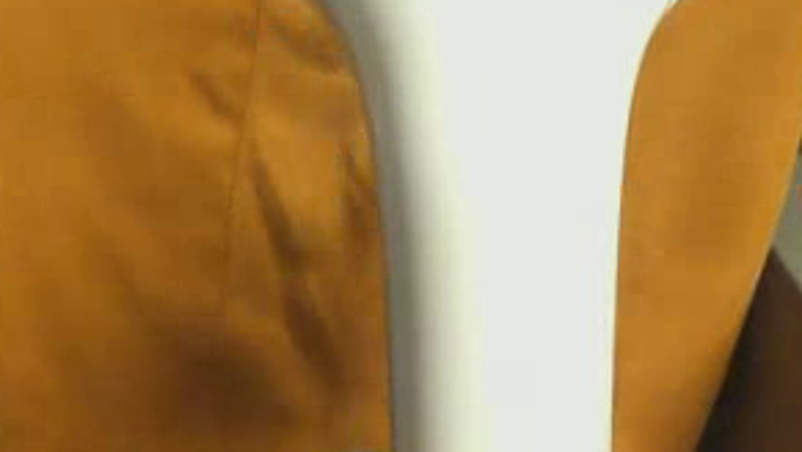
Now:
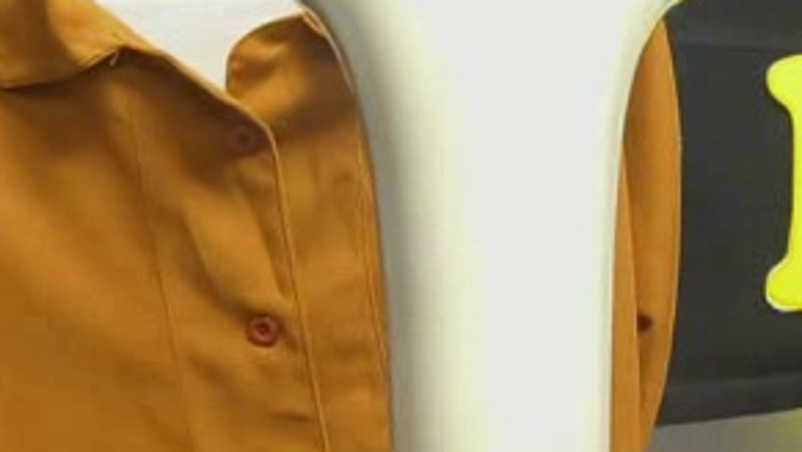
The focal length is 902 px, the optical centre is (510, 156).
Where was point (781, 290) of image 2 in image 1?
out of view
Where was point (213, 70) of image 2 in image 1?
out of view
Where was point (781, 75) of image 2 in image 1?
out of view
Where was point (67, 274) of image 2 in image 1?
out of view
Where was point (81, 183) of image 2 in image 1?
out of view
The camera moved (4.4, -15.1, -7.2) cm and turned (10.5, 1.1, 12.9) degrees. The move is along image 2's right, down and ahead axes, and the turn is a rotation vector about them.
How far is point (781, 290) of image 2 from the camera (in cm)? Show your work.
Same point in image 1: out of view, so can't triangulate
Estimated depth ~ 92.8 cm
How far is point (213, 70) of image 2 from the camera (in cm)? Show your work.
Same point in image 1: out of view, so can't triangulate
Estimated depth ~ 37.4 cm
